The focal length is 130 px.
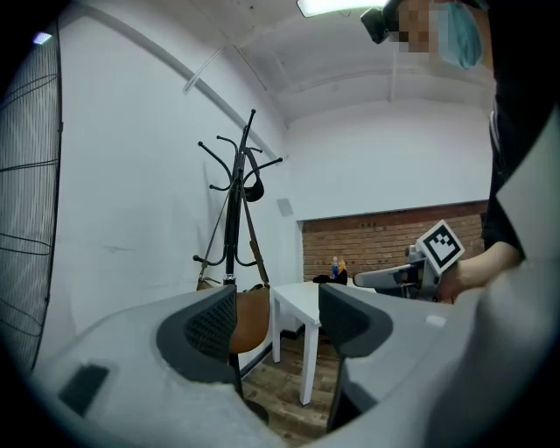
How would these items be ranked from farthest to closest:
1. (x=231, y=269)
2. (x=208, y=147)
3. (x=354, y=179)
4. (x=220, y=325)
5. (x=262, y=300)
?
(x=354, y=179), (x=208, y=147), (x=231, y=269), (x=262, y=300), (x=220, y=325)

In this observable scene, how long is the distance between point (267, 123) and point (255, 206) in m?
1.046

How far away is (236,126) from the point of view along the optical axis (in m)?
0.954

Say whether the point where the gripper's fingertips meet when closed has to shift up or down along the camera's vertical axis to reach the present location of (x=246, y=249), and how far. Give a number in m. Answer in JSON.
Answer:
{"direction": "down", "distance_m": 0.156}

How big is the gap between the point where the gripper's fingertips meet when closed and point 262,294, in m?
0.383

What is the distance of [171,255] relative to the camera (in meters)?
0.497

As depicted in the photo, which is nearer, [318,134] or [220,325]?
[220,325]

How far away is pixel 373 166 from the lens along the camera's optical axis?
49.75 inches

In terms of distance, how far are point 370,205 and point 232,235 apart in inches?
54.27

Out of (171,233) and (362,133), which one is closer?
(171,233)

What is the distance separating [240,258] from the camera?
0.905m

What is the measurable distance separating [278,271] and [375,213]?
1.228 meters

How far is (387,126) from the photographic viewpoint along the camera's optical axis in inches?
47.80

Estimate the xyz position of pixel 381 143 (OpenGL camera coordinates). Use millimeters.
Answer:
(1235, 959, -1234)

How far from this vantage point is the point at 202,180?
2.238ft

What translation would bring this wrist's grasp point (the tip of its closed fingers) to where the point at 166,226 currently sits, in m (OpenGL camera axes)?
(-0.527, 0.036, -0.383)

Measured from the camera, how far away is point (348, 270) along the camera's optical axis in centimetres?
131.8

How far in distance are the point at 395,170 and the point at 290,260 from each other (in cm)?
158.0

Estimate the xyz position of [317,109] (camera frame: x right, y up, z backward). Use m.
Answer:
(0.580, 1.789, -1.678)

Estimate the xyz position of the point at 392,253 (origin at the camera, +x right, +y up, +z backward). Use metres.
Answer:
(1.186, -0.328, -1.137)

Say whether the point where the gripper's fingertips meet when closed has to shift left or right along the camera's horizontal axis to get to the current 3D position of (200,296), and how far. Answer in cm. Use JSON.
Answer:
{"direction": "left", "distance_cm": 5.3}

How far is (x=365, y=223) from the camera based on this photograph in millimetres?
1321

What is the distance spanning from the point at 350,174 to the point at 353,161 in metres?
0.183

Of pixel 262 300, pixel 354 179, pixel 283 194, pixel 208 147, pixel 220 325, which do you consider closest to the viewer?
pixel 220 325

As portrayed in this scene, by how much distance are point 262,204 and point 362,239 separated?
113.7 centimetres

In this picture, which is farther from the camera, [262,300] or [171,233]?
[171,233]

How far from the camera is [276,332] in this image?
92.1cm
